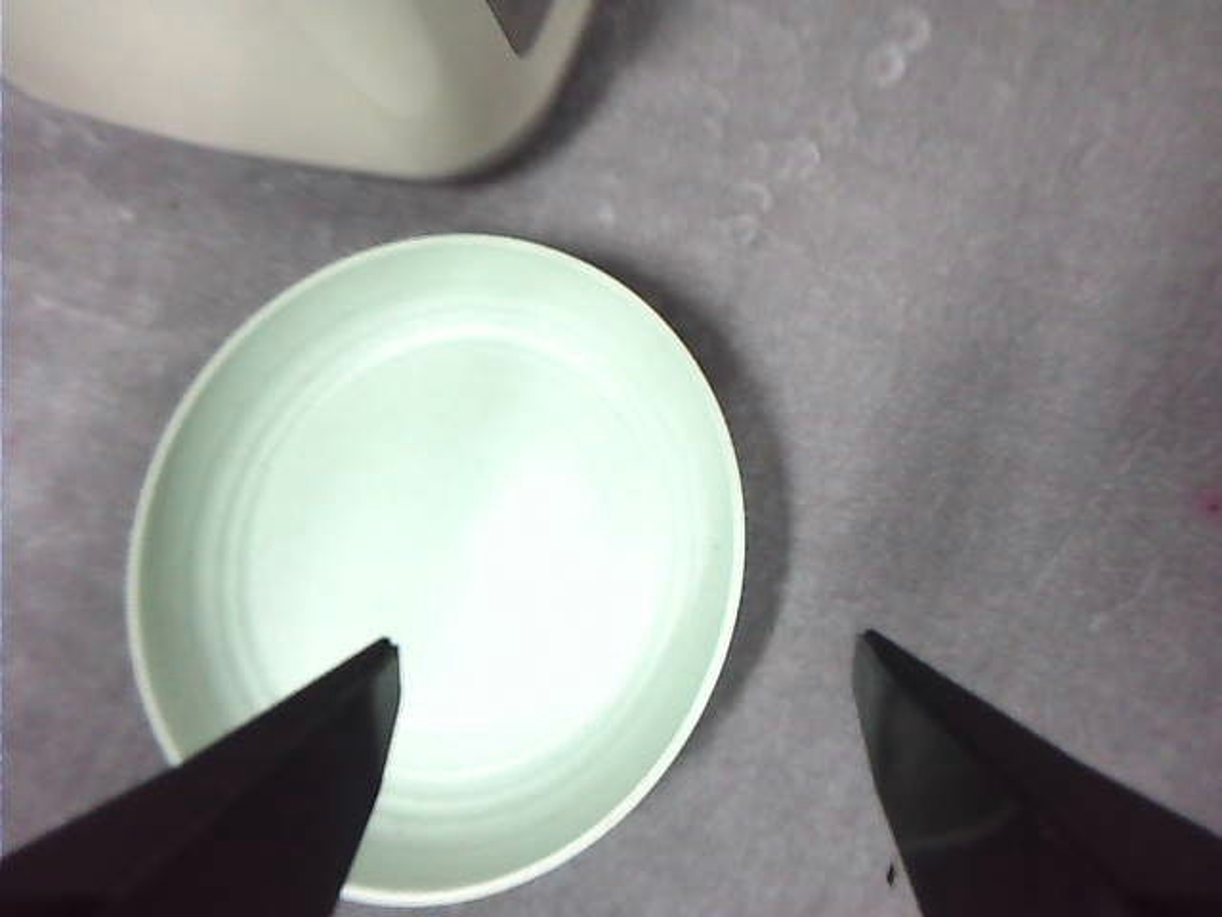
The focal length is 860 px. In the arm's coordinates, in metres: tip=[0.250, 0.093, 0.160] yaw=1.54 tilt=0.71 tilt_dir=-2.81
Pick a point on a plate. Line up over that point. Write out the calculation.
Plate: pixel (251, 440)
Going straight down, the gripper lands at: (762, 687)
Gap right in the picture ~ -0.169 m
Gap up in the picture ~ 0.081 m
Picture right, in the arm's axes = (cos(yaw), sin(yaw)) = (cos(1.54), sin(1.54)) = (0.031, 1.000)
Picture up, in the arm's axes = (-sin(yaw), cos(yaw)) = (-1.000, 0.031)
Move = gap right * picture right + gap up * picture up = -0.169 * (0.031, 1.000) + 0.081 * (-1.000, 0.031) = (-0.086, -0.166) m
Goal = tip + move = (0.250, 0.093) + (-0.086, -0.166) = (0.164, -0.073) m
Distance to move = sqrt((-0.086)**2 + (-0.166)**2) = 0.187 m
Already lined up (within 0.02 m)? 0.187 >= 0.02, so no
